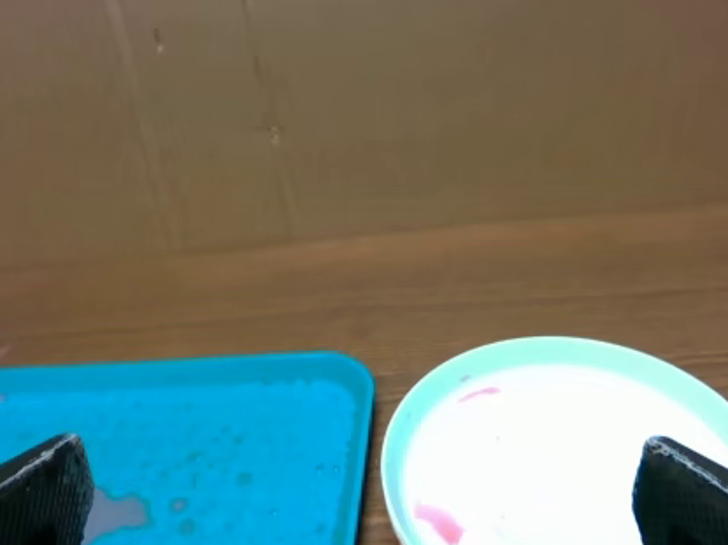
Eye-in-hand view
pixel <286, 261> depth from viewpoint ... 60.6 cm.
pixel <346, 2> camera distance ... 53.8 cm.
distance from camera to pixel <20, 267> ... 71.0 cm.
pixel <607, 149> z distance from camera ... 57.3 cm.
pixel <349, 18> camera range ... 54.4 cm.
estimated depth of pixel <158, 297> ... 57.9 cm.
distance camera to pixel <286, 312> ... 51.0 cm.
